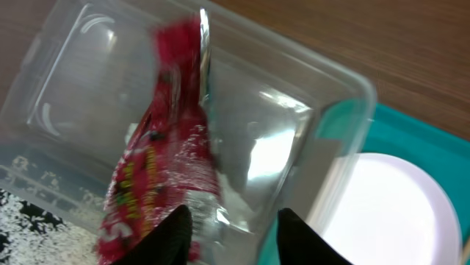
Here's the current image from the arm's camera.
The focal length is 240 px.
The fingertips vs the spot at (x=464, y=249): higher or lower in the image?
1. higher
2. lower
1. higher
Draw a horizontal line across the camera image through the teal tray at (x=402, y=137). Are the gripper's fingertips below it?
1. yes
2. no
1. yes
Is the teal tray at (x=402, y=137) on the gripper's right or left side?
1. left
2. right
2. right
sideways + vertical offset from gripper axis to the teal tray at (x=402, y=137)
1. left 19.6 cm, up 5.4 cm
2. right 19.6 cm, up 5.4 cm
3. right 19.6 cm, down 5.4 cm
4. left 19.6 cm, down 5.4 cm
3. right 19.6 cm, down 5.4 cm
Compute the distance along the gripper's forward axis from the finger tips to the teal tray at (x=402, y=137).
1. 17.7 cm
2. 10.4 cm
1. 17.7 cm
